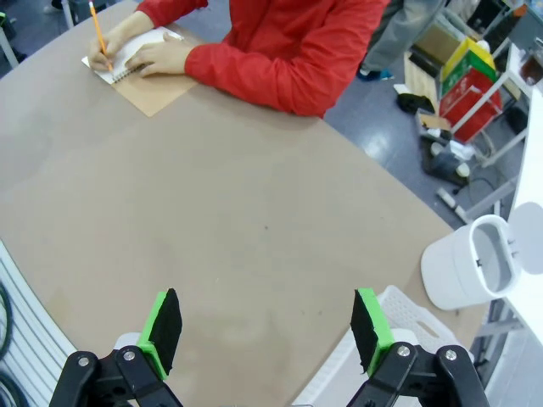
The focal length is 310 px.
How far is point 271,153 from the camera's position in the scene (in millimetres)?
542

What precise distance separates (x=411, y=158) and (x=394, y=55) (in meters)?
0.703

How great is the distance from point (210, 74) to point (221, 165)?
0.189 m

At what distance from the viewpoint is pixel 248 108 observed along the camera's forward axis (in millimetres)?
573

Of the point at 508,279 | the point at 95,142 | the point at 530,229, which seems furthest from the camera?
the point at 95,142

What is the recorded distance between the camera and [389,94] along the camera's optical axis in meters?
1.996

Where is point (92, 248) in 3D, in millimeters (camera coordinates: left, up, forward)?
(280, -57, 421)

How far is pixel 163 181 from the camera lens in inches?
19.09

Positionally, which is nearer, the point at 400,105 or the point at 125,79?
the point at 125,79

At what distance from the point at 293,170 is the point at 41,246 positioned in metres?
0.455

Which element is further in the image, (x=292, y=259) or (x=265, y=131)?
(x=265, y=131)

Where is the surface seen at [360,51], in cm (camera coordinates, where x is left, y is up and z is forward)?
(-16.7, 30.4, 51.5)

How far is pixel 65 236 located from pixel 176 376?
281 mm

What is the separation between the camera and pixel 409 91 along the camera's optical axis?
2.054 metres

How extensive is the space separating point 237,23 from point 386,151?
1372mm

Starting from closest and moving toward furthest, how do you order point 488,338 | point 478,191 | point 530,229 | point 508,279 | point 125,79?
point 530,229
point 508,279
point 125,79
point 488,338
point 478,191

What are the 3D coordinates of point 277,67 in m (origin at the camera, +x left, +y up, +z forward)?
(-0.010, 0.265, 0.527)

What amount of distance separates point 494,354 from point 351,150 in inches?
66.27

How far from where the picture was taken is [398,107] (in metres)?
1.960

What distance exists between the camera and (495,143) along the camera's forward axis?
209.9cm

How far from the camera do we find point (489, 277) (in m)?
0.459

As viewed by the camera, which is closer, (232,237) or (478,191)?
(232,237)

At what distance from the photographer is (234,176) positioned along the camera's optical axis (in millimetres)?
511
